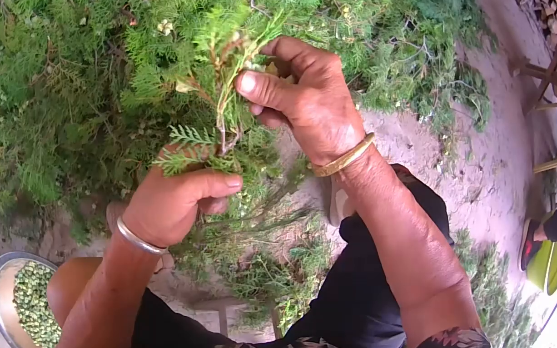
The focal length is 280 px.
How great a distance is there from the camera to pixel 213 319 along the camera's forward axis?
699mm

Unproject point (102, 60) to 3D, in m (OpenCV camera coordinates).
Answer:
(-0.341, -0.223, 0.439)

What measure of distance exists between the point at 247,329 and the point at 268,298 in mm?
126

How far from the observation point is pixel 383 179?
0.223 meters

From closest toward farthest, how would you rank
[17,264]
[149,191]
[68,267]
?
[149,191], [68,267], [17,264]

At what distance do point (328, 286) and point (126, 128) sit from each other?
53.2 centimetres

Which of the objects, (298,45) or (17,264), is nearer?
(298,45)

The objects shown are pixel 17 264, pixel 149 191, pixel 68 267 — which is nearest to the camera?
pixel 149 191

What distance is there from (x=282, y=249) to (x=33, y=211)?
77.3cm

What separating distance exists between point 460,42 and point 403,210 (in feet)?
3.299

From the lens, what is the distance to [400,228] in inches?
9.41

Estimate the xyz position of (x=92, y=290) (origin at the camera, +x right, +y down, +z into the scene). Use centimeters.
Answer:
(-17.0, 12.2, 21.2)

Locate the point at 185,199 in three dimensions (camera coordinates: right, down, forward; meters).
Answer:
(-0.075, 0.021, 0.218)

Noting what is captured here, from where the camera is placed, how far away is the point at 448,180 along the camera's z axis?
2.619 ft

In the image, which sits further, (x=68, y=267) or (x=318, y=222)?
(x=318, y=222)

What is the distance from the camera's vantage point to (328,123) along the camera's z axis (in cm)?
20.2

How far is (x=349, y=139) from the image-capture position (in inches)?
8.25

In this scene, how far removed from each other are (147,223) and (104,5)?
1.447 ft

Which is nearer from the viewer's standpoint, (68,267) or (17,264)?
(68,267)

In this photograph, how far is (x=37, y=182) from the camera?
500 millimetres

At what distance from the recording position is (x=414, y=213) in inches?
9.18

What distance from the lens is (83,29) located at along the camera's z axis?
382 mm

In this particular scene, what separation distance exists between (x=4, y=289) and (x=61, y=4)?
0.848m
